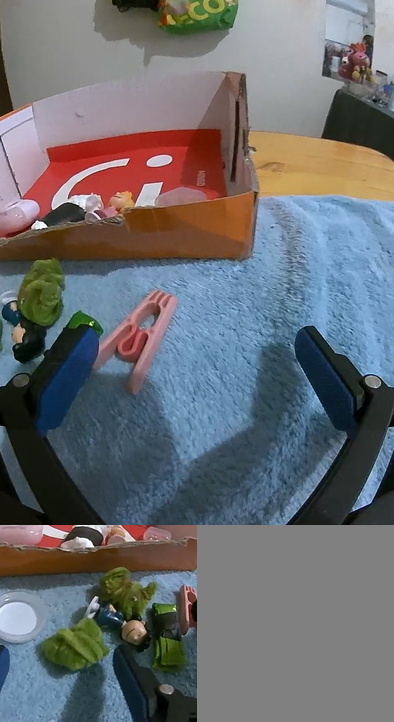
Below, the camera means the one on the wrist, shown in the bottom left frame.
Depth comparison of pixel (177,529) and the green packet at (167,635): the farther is pixel (177,529).
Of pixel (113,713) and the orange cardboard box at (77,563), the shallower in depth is pixel (113,713).
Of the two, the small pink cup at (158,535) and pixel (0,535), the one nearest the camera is pixel (0,535).
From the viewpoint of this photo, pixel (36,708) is 4.4 inches away.
